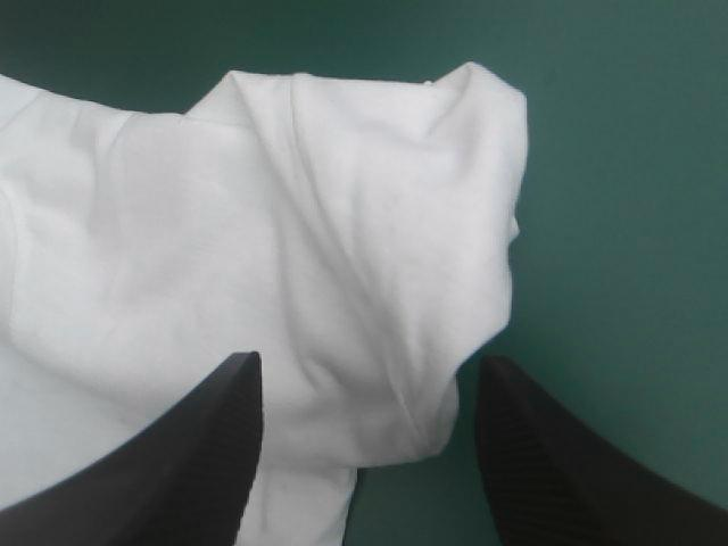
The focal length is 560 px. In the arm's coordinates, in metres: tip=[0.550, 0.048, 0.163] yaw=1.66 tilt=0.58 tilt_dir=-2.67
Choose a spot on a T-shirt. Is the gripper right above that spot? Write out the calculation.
T-shirt: pixel (142, 278)
Going straight down, the gripper lands at: (416, 377)
Gap right in the image ≈ -0.103 m
Gap up in the image ≈ 0.033 m
Image right, in the arm's axes = (cos(yaw), sin(yaw)) = (cos(1.66), sin(1.66)) = (-0.089, 0.996)
Image up, in the arm's axes = (-sin(yaw), cos(yaw)) = (-0.996, -0.089)
Move = gap right × image right + gap up × image up = -0.103 × (-0.089, 0.996) + 0.033 × (-0.996, -0.089) = (-0.024, -0.106) m
New position = tip + move = (0.550, 0.048) + (-0.024, -0.106) = (0.526, -0.058) m
Length of the move = √((-0.024)² + (-0.106)²) = 0.109 m
Lined up (within 0.02 m)? 0.109 ≥ 0.02, so no
